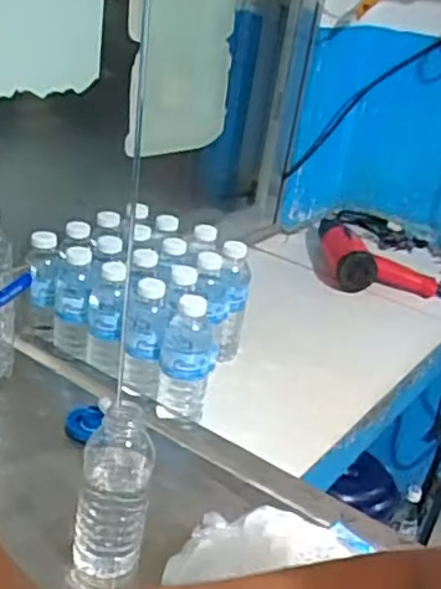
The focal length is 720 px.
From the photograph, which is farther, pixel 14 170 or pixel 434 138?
pixel 434 138

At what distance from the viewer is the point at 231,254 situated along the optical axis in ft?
3.109

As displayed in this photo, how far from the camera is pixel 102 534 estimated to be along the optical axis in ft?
1.912

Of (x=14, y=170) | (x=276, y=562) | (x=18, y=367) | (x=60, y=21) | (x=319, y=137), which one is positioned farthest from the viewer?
(x=319, y=137)

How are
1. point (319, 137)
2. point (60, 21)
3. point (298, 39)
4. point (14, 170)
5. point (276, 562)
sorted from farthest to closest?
point (319, 137)
point (298, 39)
point (14, 170)
point (60, 21)
point (276, 562)

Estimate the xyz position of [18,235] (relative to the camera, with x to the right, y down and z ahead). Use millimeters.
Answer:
(-337, -97, 1189)

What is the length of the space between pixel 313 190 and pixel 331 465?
70.2cm

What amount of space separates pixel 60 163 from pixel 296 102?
46.0 cm

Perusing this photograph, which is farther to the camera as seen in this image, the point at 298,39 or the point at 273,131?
the point at 273,131

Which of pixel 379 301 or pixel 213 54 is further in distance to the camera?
pixel 379 301

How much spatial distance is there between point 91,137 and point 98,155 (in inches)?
1.17

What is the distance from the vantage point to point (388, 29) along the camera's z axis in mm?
1398

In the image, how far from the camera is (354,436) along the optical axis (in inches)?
36.79

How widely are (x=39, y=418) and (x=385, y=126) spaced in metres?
0.974

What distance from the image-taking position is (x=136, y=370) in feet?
2.744

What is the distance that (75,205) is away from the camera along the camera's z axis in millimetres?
1157

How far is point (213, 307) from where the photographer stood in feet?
3.009

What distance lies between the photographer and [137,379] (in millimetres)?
840

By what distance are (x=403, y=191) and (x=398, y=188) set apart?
1.3cm

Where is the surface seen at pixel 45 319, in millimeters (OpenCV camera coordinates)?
(-229, 33, 927)

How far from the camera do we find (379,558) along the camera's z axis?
0.410m

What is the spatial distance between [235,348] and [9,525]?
0.447 m

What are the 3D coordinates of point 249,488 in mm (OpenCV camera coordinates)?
(30, 201, 727)
